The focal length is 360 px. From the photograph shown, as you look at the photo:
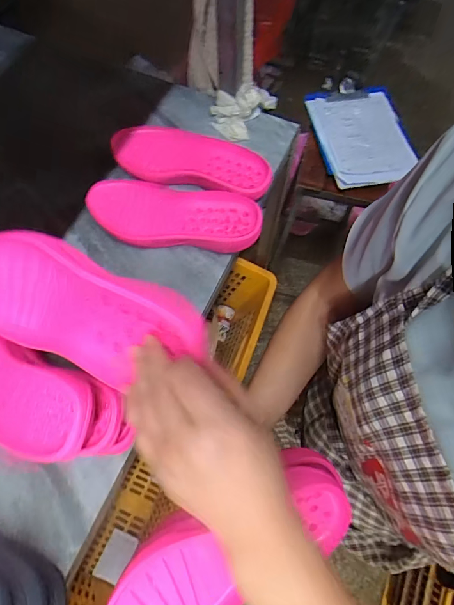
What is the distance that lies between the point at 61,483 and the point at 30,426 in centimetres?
11.9

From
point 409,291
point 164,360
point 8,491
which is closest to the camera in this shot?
point 164,360

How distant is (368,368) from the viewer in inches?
11.36

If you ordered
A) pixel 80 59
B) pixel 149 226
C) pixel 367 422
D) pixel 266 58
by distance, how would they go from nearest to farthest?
pixel 367 422
pixel 149 226
pixel 80 59
pixel 266 58

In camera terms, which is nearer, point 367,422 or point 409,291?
point 409,291

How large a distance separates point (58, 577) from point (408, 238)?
471 mm

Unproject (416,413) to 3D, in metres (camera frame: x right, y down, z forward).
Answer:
(0.130, 0.076, 0.248)

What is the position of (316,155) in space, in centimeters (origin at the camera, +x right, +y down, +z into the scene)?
(22.2, -36.5, 89.4)

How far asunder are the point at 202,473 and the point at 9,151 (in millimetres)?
691

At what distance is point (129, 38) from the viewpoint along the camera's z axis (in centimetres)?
74.0

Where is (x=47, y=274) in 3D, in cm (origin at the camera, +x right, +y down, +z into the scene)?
(-14.4, -2.2, 29.0)

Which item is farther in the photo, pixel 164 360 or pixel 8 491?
pixel 8 491

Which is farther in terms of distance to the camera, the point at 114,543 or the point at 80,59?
the point at 114,543

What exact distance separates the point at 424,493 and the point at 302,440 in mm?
273

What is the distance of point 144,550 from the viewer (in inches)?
12.29

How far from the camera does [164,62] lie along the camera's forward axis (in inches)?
33.43

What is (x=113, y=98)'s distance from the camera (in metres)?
0.675

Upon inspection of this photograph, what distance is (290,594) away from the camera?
0.208 m

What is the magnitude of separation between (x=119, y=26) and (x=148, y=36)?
0.062 metres

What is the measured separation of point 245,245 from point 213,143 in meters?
0.183

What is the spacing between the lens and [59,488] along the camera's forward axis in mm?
416

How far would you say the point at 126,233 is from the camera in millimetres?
514

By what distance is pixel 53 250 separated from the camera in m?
0.282
